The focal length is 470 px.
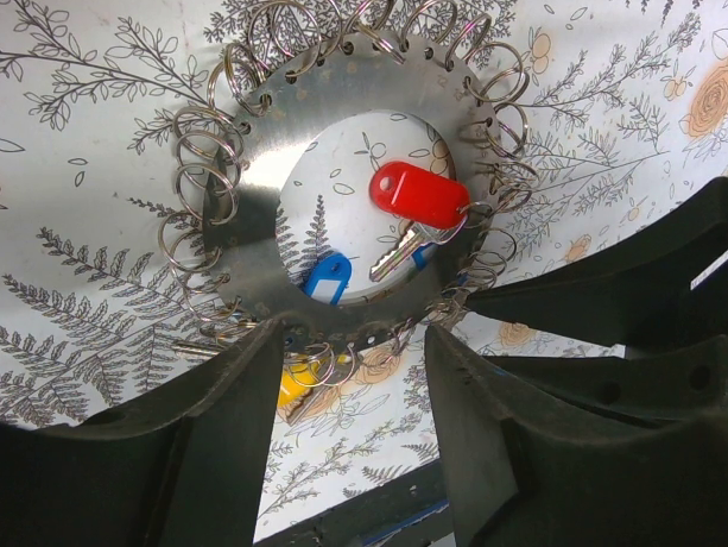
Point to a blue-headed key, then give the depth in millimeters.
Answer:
(328, 277), 202 millimeters

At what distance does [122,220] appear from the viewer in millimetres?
155

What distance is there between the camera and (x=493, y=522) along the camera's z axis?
0.246 ft

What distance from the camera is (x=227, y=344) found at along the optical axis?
0.200m

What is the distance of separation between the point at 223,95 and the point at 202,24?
2.1 cm

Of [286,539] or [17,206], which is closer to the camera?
[17,206]

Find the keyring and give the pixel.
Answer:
(253, 189)

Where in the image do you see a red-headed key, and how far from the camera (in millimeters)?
(421,190), 200 millimeters

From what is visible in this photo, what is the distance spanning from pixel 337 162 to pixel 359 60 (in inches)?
1.48

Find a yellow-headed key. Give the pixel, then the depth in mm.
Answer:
(297, 384), 229 mm

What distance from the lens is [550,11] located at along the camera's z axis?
0.636ft

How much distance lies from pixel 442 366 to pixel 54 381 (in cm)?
14.8

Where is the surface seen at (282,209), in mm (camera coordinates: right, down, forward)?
(-32, -25, 182)

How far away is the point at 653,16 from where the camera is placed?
22.2 centimetres

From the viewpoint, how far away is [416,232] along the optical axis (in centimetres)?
21.7

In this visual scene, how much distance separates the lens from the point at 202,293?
182 millimetres

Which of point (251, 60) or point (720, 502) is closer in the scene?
point (720, 502)

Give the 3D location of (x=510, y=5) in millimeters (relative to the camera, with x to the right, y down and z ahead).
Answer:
(58, -106, 184)

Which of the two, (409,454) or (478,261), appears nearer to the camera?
(478,261)

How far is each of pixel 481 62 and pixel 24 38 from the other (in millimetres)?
156

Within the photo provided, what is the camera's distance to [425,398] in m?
0.292
